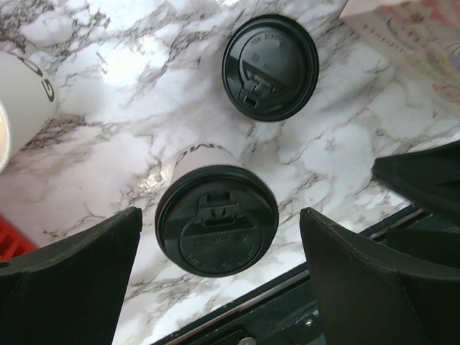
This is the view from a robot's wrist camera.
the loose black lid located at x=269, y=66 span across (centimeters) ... 9.1
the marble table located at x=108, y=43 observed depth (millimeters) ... 239
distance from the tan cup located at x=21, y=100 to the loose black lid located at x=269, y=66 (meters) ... 0.198
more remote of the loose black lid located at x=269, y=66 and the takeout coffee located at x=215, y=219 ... loose black lid
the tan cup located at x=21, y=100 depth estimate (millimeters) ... 176
